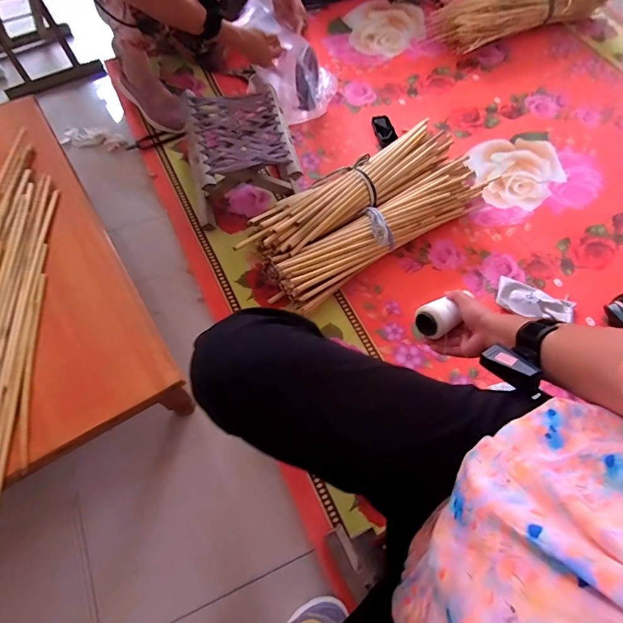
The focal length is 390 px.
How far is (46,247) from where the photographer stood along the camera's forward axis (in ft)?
2.10

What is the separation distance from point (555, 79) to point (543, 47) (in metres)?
0.15

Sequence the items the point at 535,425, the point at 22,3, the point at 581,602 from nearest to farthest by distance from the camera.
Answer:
the point at 581,602
the point at 535,425
the point at 22,3

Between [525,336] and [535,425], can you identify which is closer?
[535,425]

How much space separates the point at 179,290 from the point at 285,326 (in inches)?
22.61

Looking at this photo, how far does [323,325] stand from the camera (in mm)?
857

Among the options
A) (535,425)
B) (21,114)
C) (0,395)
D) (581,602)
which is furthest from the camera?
(21,114)

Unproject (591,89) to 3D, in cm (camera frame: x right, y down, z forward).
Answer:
(87.6, -69.6, 121.2)

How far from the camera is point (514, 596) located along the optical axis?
0.20 meters

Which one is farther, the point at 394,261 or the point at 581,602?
the point at 394,261

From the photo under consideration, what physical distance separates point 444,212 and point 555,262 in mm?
306

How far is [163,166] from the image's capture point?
3.362ft

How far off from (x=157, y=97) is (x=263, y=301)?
664 millimetres

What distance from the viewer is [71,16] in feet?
4.19

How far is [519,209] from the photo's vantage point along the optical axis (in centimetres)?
100.7

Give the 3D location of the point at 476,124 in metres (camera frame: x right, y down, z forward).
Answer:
(0.482, -0.547, 1.131)

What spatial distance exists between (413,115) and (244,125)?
527mm

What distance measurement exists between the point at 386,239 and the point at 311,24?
93.8 cm

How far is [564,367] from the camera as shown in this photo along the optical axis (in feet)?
1.40

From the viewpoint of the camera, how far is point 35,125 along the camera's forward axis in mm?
748

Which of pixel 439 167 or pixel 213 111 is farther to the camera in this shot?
pixel 439 167

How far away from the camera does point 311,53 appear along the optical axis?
1.01 metres

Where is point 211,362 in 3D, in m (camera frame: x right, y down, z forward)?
(-0.089, 0.045, 0.343)
